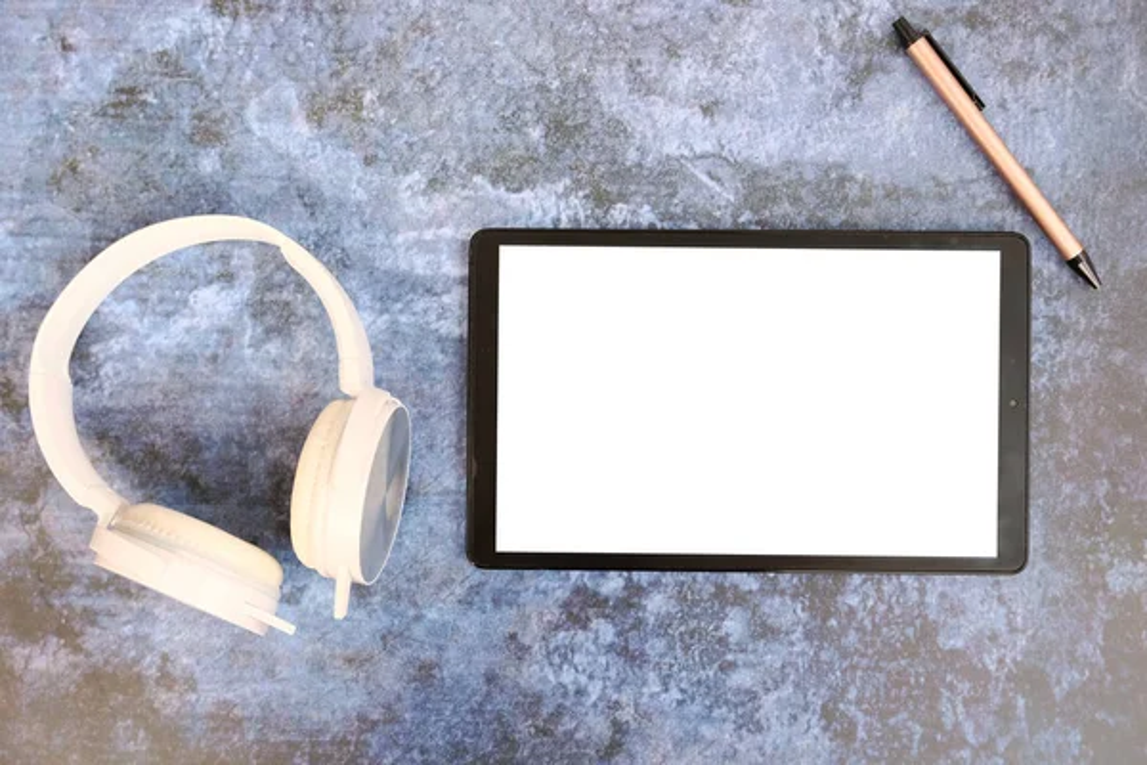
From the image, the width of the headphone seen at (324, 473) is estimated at 17.3 cm.
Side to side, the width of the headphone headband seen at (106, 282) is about 13.1 cm.
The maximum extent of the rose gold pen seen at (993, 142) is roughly 15.1 cm.
